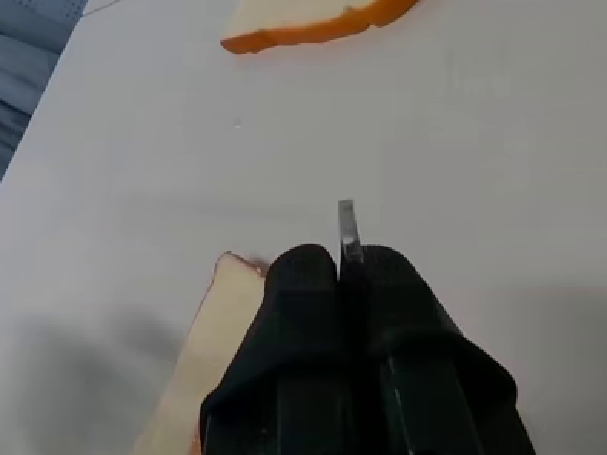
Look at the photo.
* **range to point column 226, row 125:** 29.8 cm
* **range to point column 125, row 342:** 29.1 cm
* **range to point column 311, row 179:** 23.2 cm
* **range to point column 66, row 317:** 35.6 cm
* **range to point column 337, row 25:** 24.7 cm
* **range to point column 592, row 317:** 13.8 cm
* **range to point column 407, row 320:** 7.0 cm
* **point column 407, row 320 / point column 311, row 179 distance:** 16.5 cm
